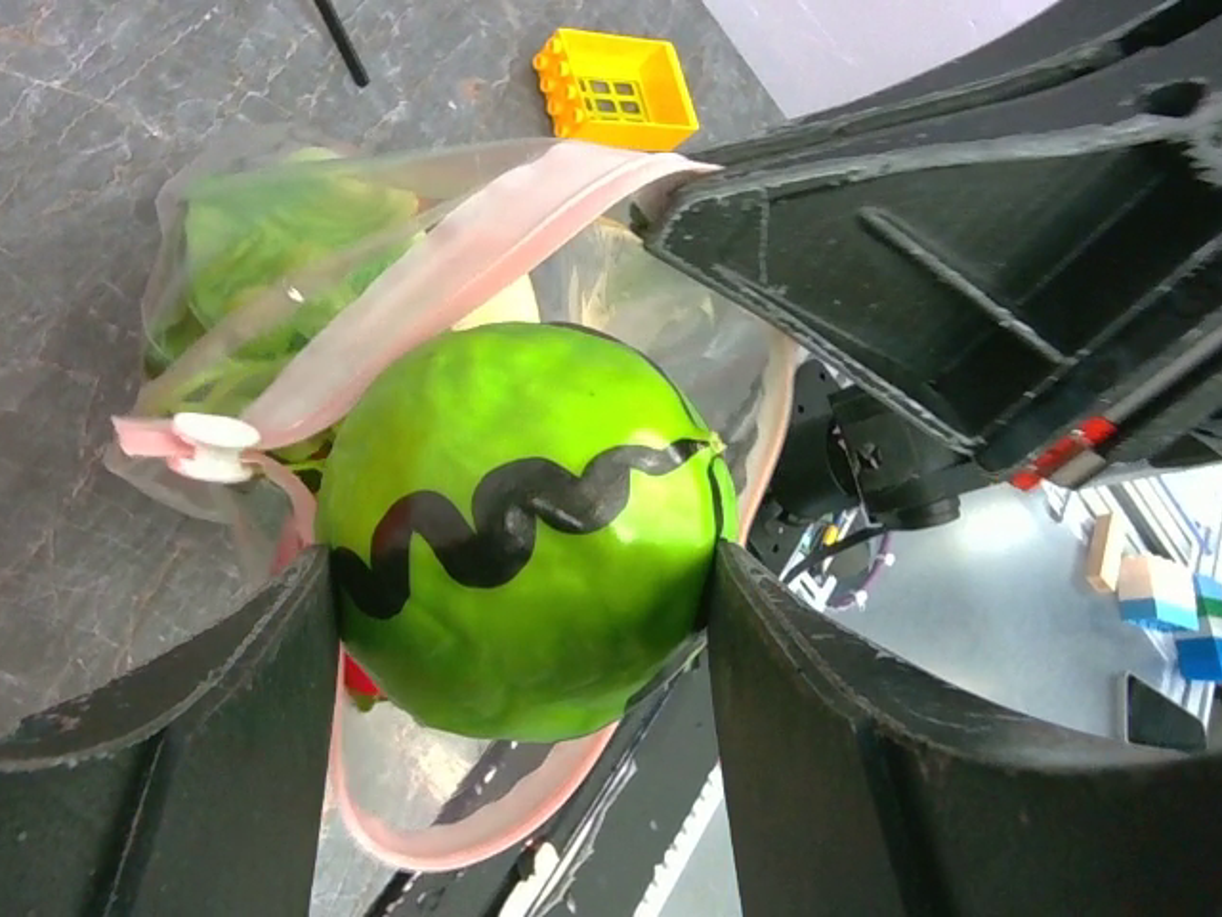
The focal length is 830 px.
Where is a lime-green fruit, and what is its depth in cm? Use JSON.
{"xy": [522, 434], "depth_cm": 13.1}
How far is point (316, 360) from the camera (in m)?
0.153
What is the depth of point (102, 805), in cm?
6.0
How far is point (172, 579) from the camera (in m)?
0.355
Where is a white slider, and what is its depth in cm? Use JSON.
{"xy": [218, 438], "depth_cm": 15.3}
